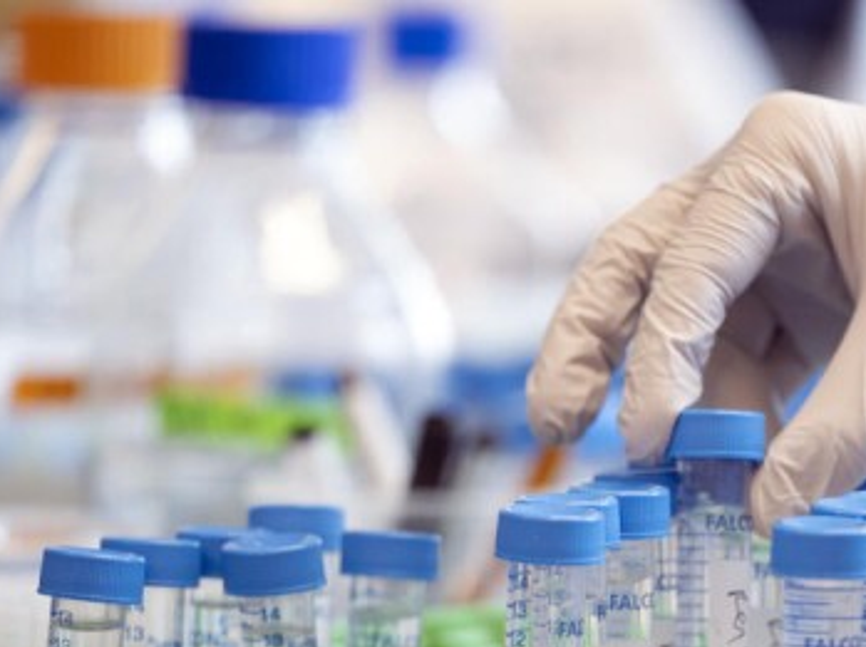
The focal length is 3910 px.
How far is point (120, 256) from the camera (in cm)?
154.3
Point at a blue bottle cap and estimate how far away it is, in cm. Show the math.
Position in the image: (269, 65)
Opposite edges: (187, 60), (351, 70)
Size in the image = √((351 - 187)² + (70 - 60)²) = 164 px
True size ≈ 6.0 cm
Distance = focal length · true size / size in the image = 3910 · 6.0 / 164 = 143.0 cm
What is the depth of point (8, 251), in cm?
151.6
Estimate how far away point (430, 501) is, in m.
1.235
